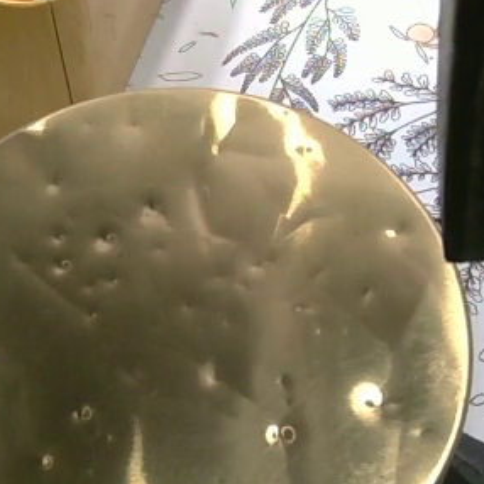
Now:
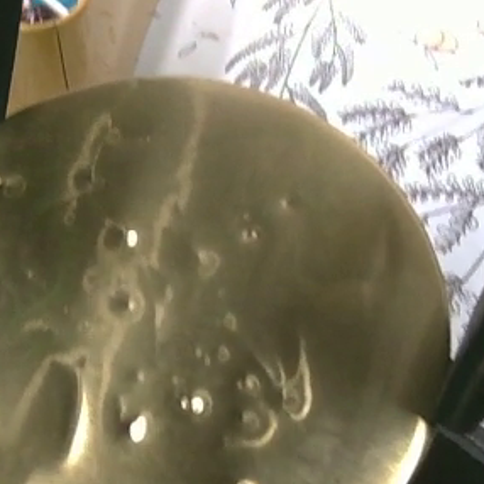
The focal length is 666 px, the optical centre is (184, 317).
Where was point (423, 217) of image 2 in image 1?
[409, 196]
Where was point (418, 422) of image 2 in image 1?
moved
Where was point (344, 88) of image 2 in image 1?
[335, 79]
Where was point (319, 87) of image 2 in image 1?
[311, 78]
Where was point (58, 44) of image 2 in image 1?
[53, 24]
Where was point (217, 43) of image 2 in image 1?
[215, 40]
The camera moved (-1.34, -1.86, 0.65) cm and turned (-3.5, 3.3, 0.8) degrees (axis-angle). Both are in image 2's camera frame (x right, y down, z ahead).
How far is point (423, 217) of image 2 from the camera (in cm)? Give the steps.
Match in image 1: (409, 196)
Lens distortion: small
Without the rotation = (409, 196) rotated by (3.5, -3.3, -0.8) degrees = (368, 153)
Disparity in y = 153 - 217 = -64 px
Pixels from centre = 153 - 317 = -164 px
Depth = (focal length * move down - pixels from centre * move ahead) / disparity = (666 * (-1.86) - (-164) * 0.65) / (-64) = (-1238.76 - (-106.6)) / (-64) = -1132.16 / (-64) = 17.7 cm
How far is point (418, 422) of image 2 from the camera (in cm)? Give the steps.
Match in image 1: it moved, so can't triangulate
Depth by eye: about 8.3 cm
